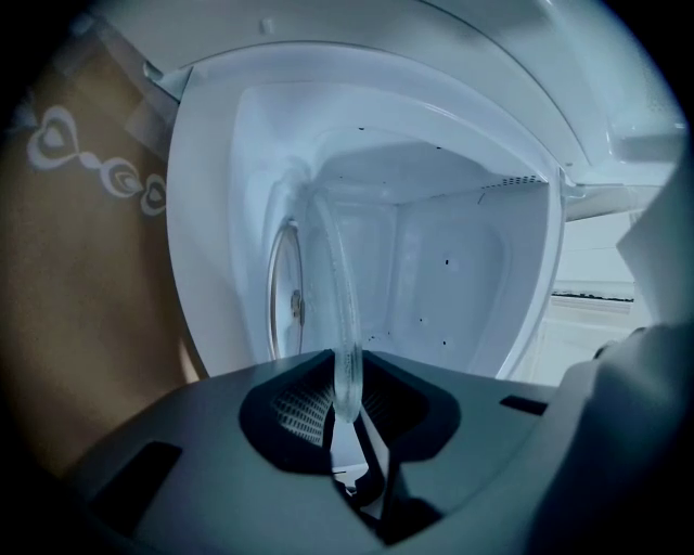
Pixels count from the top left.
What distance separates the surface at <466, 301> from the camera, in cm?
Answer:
16.0 cm
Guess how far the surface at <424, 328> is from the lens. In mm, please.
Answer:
247 mm
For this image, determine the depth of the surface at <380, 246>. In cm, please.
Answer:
32.0 cm
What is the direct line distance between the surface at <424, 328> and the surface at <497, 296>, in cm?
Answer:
15.2 cm
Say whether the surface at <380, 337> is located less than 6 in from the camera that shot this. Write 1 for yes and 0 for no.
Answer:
0
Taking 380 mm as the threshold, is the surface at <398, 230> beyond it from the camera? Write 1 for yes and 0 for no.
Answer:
0
